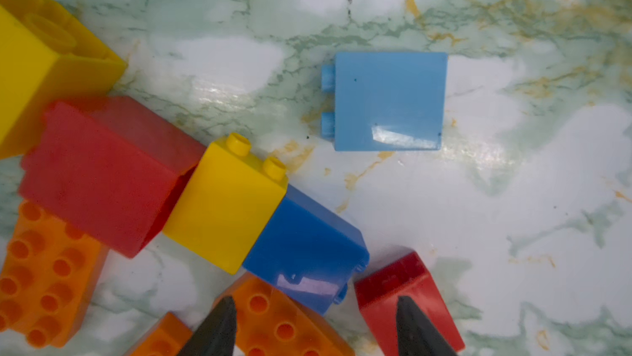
[request] In which vertical direction, as seen in the image, should the gripper move to get farther from the narrow orange lego brick located at column 286, row 339? Answer in JSON.
[reply] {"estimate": "up"}
[request] To reach the narrow orange lego brick located at column 286, row 339 in this image, which way should the blue brick located at column 306, row 255 go vertically? Answer in JSON.
[reply] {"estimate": "down"}
